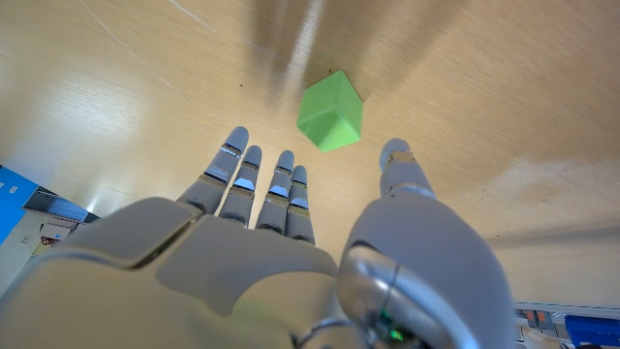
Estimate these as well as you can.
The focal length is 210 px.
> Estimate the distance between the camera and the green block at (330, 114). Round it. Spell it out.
sixteen centimetres
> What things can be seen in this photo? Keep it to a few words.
Robot hand, green block, wooden surface
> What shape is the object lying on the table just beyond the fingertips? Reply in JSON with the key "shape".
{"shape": "cube"}
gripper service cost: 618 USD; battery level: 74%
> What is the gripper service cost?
The gripper service cost is 618 USD.
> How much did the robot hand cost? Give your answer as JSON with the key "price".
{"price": "can't tell from the photo"}
